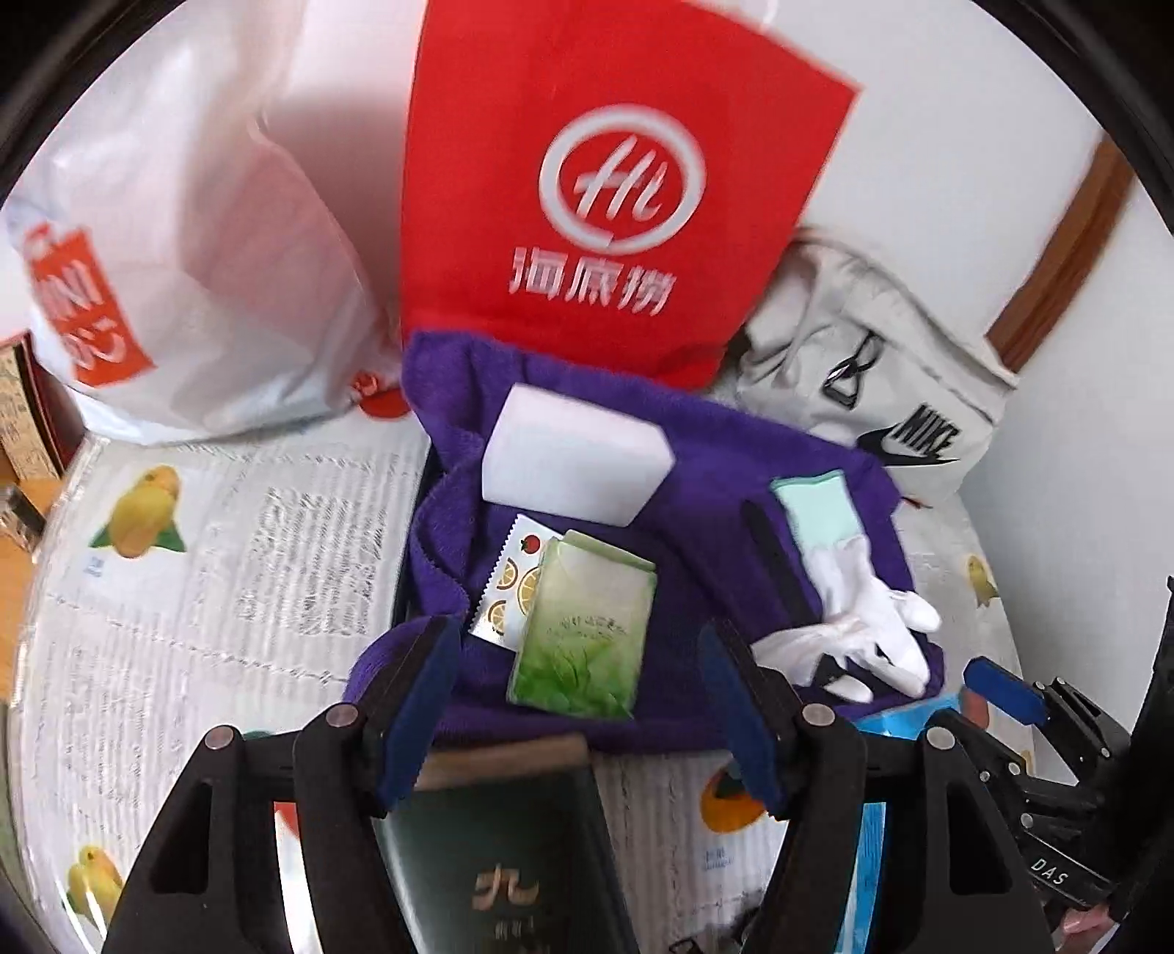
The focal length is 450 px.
Q1. As seen in the photo, which lies farther from the camera: the fruit sticker sheet at (506,580) or the dark green box at (506,859)?
A1. The fruit sticker sheet

Q2. As seen in the photo, which lies farther from the camera: the red paper bag at (624,184) or the purple towel at (704,456)?
A2. The purple towel

Q3. As seen in the photo, which lies farther from the camera: the mint cuff at (823,511) or the green tissue pack at (583,639)?
A3. The mint cuff

Q4. As seen in the photo, which lies farther from the camera: the white sponge block at (572,459) or the grey Nike pouch at (873,382)?
A4. The grey Nike pouch

Q5. Could you tell me how long the white sponge block at (572,459) is in the real world?
A5. 0.086 meters

